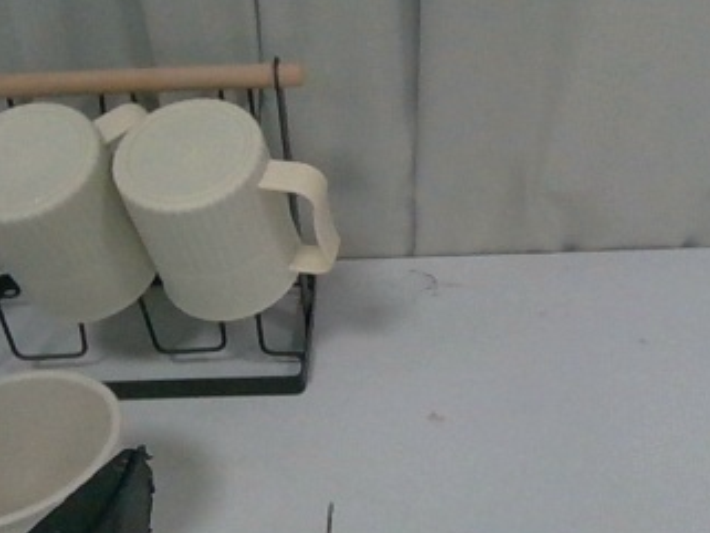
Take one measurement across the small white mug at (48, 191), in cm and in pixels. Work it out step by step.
Physical span ≈ 11.2 cm
Opposite edges: (43, 102), (55, 314)
Apparent span = √((55 − 43)² + (314 − 102)²) = 212 px
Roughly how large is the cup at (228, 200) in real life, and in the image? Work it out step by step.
Physical span ≈ 11.4 cm
Opposite edges: (181, 101), (276, 299)
Apparent span = √((276 − 181)² + (299 − 101)²) = 220 px
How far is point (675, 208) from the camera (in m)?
0.62
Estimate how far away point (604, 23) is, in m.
0.53
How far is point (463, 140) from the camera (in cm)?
57.2
